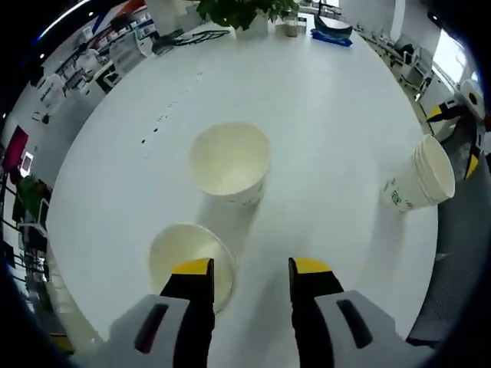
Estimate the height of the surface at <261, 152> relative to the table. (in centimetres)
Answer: 8.0
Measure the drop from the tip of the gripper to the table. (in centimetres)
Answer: 5.6
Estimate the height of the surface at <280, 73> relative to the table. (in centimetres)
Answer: 0.0
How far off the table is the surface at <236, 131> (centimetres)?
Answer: 8.1
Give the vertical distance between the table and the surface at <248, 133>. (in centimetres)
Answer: 8.2
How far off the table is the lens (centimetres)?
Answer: 19.0
